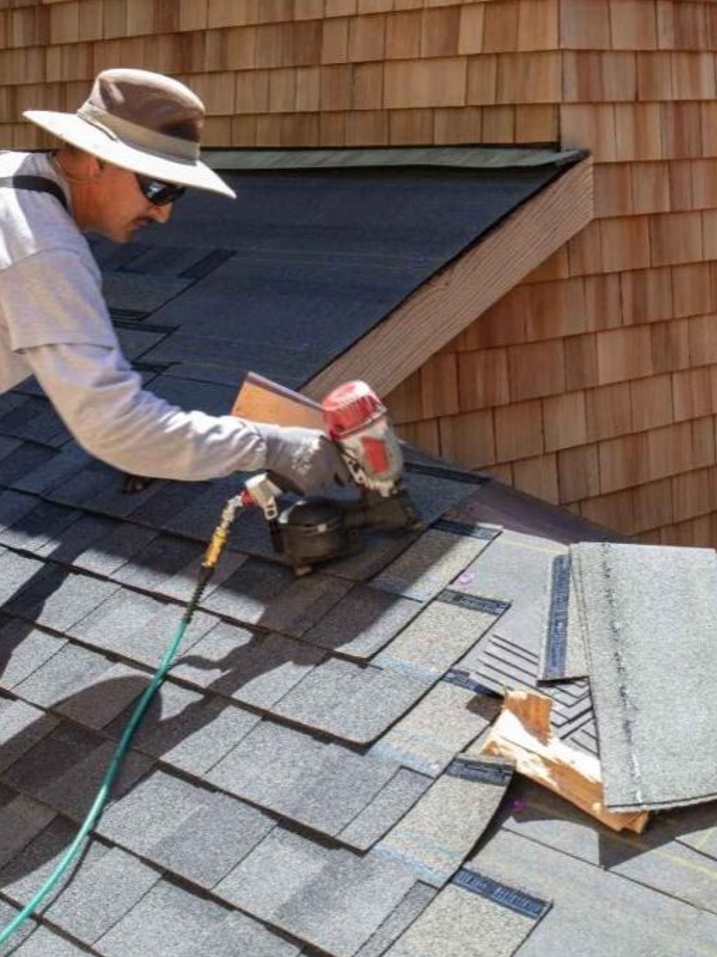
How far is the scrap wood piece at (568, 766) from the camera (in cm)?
272.5
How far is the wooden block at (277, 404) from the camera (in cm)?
363.9
